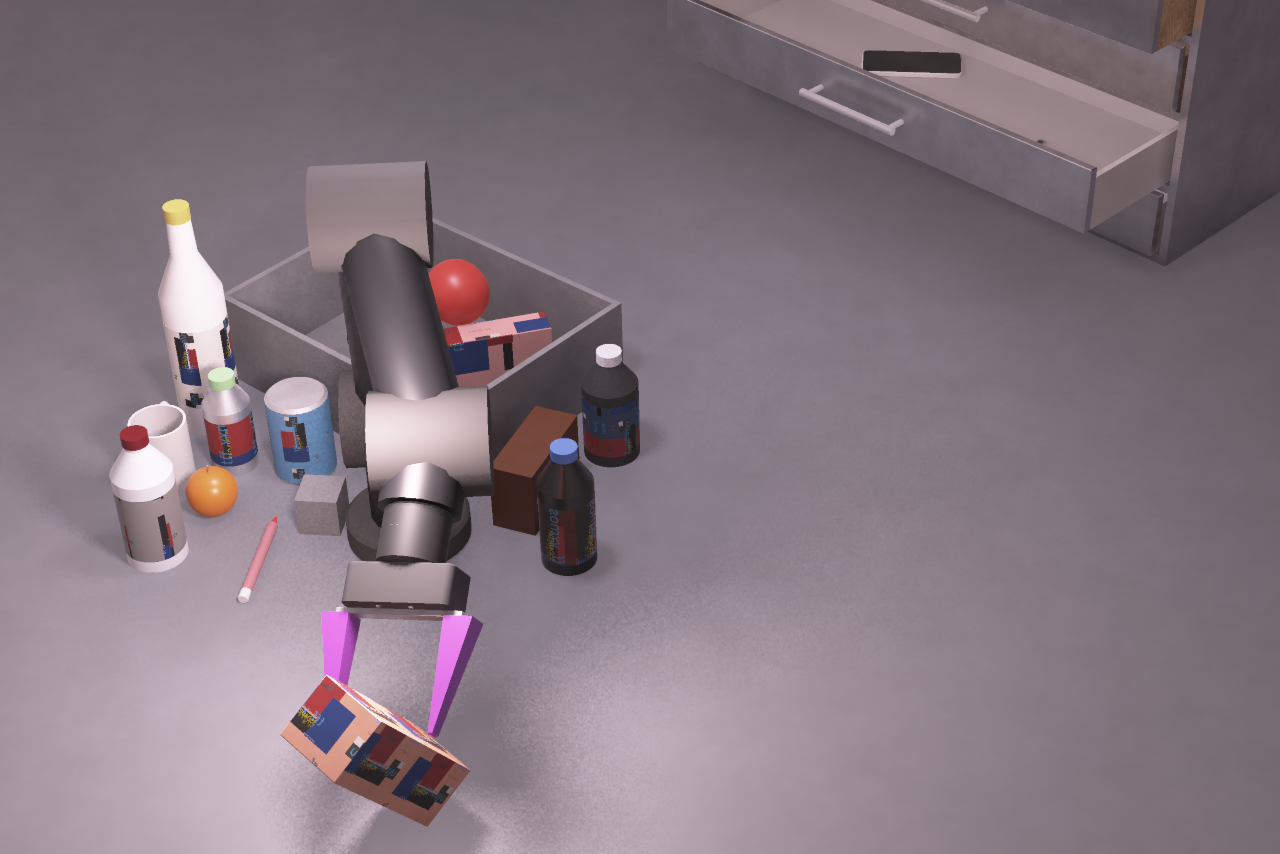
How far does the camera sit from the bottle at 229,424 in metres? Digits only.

2.45

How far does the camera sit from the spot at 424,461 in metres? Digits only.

2.00

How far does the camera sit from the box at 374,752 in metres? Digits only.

1.86

